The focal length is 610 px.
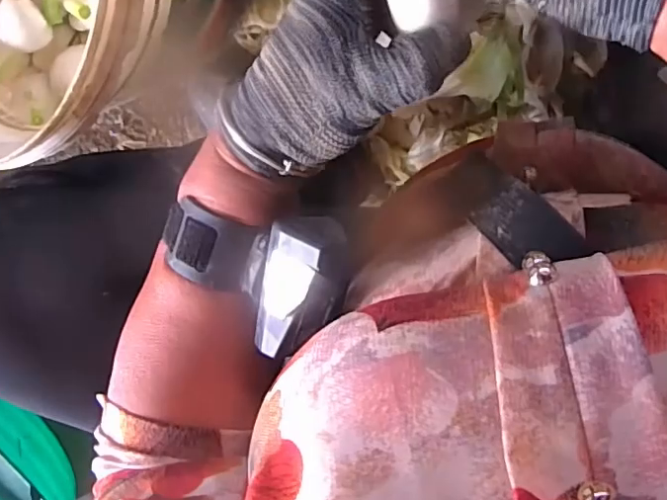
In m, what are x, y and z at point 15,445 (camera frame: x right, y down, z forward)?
(-0.504, 0.322, 0.836)

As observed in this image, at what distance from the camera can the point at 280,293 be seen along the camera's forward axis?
0.907ft

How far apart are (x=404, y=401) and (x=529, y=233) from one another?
0.330 ft

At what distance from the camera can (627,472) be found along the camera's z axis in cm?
15.4

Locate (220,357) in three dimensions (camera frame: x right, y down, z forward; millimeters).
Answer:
(-55, 53, 293)

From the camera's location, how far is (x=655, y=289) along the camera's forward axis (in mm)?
192

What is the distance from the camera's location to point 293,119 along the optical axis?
0.258m

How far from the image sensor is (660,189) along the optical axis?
30.5cm

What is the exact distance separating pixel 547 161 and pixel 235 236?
0.166m

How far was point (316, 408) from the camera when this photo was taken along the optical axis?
0.703 ft

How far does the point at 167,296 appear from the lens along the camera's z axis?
0.296 meters

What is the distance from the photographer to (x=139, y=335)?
306mm

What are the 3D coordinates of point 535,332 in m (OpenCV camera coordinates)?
(0.067, 0.029, 0.196)

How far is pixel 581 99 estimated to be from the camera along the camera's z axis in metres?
0.560
